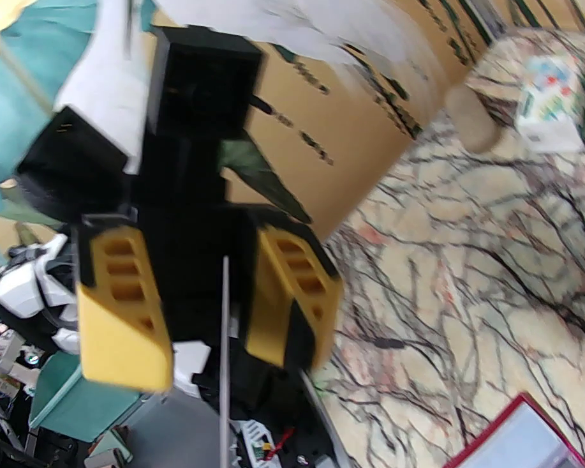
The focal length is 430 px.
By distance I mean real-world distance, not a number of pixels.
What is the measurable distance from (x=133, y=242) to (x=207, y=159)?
6.0cm

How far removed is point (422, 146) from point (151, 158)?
584mm

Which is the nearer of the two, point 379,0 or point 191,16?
point 191,16

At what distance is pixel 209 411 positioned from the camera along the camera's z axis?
650 millimetres

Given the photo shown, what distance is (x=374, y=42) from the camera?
2.287 ft

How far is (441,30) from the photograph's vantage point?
72.5cm

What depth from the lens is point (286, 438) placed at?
1.607 ft

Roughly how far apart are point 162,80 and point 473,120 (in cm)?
52.9

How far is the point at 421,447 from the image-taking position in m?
0.371

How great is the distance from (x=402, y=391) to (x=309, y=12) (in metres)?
0.583

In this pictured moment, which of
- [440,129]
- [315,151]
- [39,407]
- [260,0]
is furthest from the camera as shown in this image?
[39,407]

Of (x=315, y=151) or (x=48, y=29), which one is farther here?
(x=315, y=151)

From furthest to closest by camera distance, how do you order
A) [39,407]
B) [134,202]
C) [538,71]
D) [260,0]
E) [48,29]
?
[39,407] → [260,0] → [48,29] → [538,71] → [134,202]

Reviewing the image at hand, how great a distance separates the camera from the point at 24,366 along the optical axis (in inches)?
38.64

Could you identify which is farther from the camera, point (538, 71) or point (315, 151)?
point (315, 151)

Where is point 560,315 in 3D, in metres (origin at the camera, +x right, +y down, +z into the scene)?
(0.266, 0.075, 0.346)

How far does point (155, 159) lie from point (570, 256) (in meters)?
0.406

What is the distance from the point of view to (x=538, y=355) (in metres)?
0.341

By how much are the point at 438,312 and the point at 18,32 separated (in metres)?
0.721

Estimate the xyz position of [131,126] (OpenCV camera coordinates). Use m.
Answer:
(-0.250, -0.173, 0.630)

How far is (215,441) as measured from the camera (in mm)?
588

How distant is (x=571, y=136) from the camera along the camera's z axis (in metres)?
0.412

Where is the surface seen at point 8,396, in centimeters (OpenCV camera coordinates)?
(-240.7, 141.9, 288.8)
